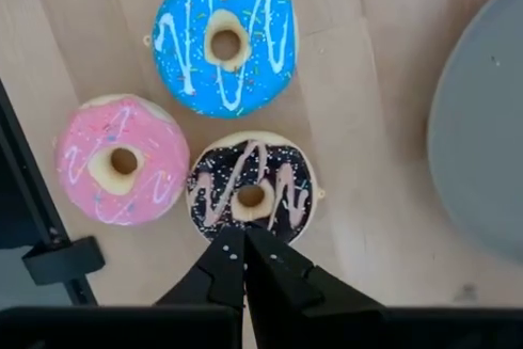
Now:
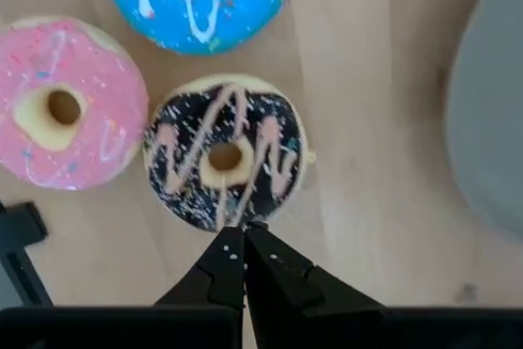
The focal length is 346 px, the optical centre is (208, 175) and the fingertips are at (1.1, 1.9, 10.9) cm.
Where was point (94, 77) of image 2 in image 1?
[150, 139]
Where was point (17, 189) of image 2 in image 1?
[82, 227]
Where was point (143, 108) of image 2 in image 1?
[186, 161]
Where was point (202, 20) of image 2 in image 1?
[230, 95]
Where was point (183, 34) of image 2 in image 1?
[216, 105]
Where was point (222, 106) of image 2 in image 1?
[247, 156]
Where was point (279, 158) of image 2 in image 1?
[294, 196]
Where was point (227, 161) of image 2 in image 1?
[253, 200]
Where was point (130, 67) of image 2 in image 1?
[177, 131]
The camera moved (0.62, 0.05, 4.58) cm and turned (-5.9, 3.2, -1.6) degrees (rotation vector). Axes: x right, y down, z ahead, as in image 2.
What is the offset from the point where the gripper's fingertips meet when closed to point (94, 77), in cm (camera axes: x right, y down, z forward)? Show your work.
In image 1: (150, 139)
Lens distortion: small
Without the rotation = (150, 139) rotated by (5.9, -3.2, 1.6) degrees = (130, 100)
Disparity in x = 130 − 94 = 36 px
Pixels from centre = 130 − 208 = -78 px
Depth = (focal length × move right − pixels from centre × move ahead) ÷ disparity = (346 × 0.62 − (-78) × 4.58) ÷ 36 = (214.52 − (-357.24)) ÷ 36 = 571.76 ÷ 36 = 15.9 cm
Right of the camera = (x − centre x) × depth ÷ focal length = (94 − 208) × 15.9 ÷ 346 = -5.2 cm
Down from the camera = (y − centre y) × depth ÷ focal length = (77 − 175) × 15.9 ÷ 346 = -4.5 cm
Offset = (right, down, depth) − fingertips = (-5.2, -4.5, 15.9) − (1.1, 1.9, 10.9) = (-6.3, -6.4, 5.0) cm
Between the fingers? no
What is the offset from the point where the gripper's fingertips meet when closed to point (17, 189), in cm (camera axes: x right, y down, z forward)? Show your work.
In image 1: (82, 227)
Lens distortion: small
Without the rotation = (82, 227) rotated by (5.9, -3.2, 1.6) degrees = (60, 188)
Disparity in x = 60 − 17 = 43 px
Pixels from centre = 60 − 208 = -148 px
Depth = (focal length × move right − pixels from centre × move ahead) ÷ disparity = (346 × 0.62 − (-148) × 4.58) ÷ 43 = (214.52 − (-677.84)) ÷ 43 = 892.36 ÷ 43 = 20.8 cm
Right of the camera = (x − centre x) × depth ÷ focal length = (17 − 208) × 20.8 ÷ 346 = -11.5 cm
Down from the camera = (y − centre y) × depth ÷ focal length = (189 − 175) × 20.8 ÷ 346 = 0.8 cm
Offset = (right, down, depth) − fingertips = (-11.5, 0.8, 20.8) − (1.1, 1.9, 10.9) = (-12.6, -1.1, 9.9) cm
Between the fingers? no
